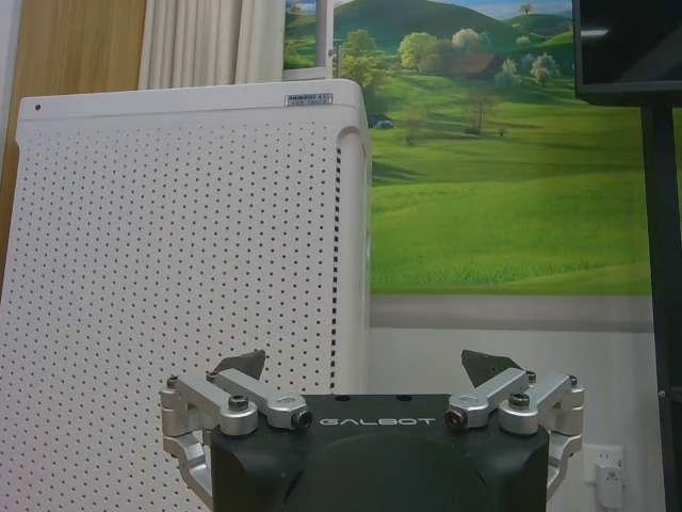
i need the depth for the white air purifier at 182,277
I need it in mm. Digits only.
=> 602
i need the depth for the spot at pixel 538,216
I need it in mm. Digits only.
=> 1039
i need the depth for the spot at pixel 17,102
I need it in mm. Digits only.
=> 745
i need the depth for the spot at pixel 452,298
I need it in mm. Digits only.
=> 1051
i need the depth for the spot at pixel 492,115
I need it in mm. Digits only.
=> 1085
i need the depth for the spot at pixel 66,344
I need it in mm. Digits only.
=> 618
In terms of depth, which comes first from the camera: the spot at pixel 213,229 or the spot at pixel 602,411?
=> spot at pixel 213,229
